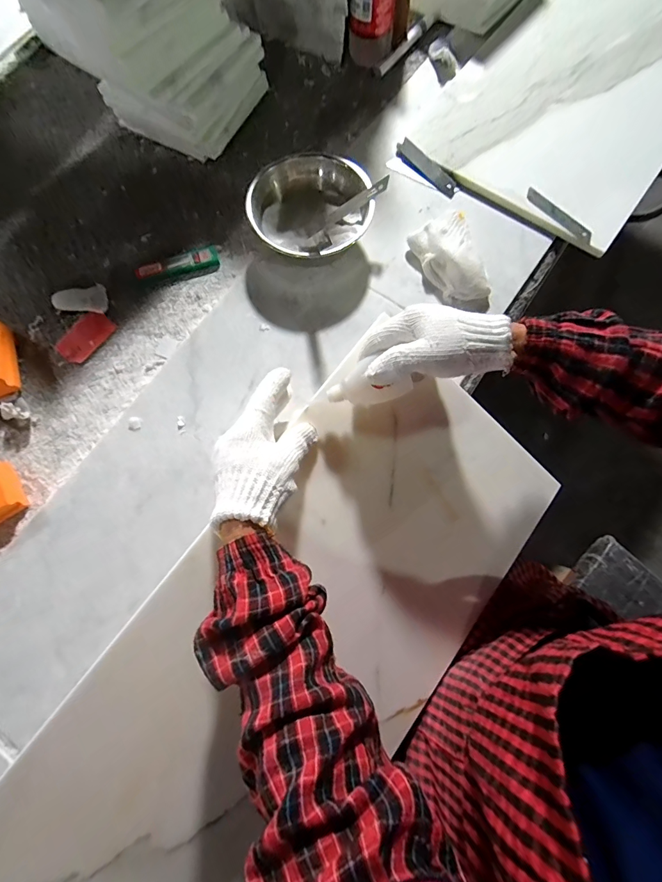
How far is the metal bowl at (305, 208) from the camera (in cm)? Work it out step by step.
Edge pixels: (244, 208), (375, 208)
Physical size ~ 16.1 cm
Size in the image = 375 - 244 = 131 px
Focal length ~ 380 px
Depth = focal length * physical size / size in the image = 380 * 16.1 / 131 = 46.7 cm
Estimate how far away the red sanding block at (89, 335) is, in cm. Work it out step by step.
Edge pixels: (105, 315), (64, 360)
Physical size ~ 7.7 cm
Size in the image = sqrt((105 - 64)**2 + (360 - 315)**2) = 61 px
Depth = focal length * physical size / size in the image = 380 * 7.7 / 61 = 48.0 cm
